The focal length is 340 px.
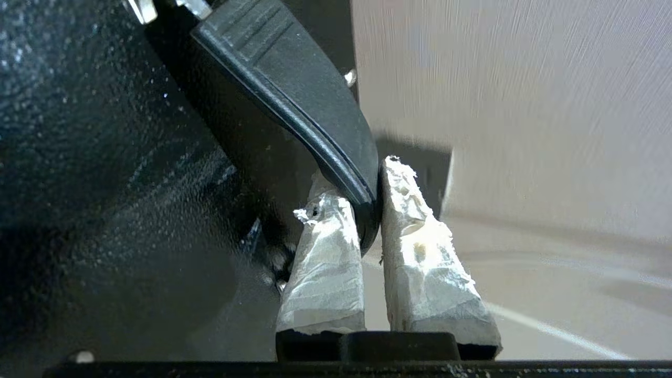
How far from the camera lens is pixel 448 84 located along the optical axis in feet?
0.976

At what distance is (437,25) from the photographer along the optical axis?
259 mm

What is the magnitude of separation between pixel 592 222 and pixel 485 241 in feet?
0.446

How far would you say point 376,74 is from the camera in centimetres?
31.7

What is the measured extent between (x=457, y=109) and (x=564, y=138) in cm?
9.6

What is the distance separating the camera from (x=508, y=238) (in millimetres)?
443

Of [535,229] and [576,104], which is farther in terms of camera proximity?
[535,229]

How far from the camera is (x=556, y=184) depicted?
34.0 centimetres

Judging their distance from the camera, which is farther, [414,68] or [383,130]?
[383,130]

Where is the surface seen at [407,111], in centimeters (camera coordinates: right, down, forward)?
(7.1, -8.0, 33.9)

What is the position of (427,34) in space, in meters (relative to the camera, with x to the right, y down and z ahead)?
(0.072, -0.124, 0.267)

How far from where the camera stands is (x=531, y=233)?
416 millimetres

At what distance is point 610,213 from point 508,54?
0.208 m

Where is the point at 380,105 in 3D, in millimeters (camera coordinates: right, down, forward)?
(46, -88, 348)

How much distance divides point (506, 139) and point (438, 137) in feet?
0.213

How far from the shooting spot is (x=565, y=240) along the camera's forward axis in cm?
39.9

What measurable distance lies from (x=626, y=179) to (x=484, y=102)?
146mm

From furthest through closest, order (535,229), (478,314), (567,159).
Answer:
(535,229) → (567,159) → (478,314)

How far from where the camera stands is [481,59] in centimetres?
26.6

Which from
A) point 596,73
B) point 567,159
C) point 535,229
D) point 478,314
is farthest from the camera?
point 535,229

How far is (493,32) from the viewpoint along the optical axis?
0.807 ft

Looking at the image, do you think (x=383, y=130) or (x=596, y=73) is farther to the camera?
(x=383, y=130)

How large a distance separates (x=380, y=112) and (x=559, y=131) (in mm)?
165
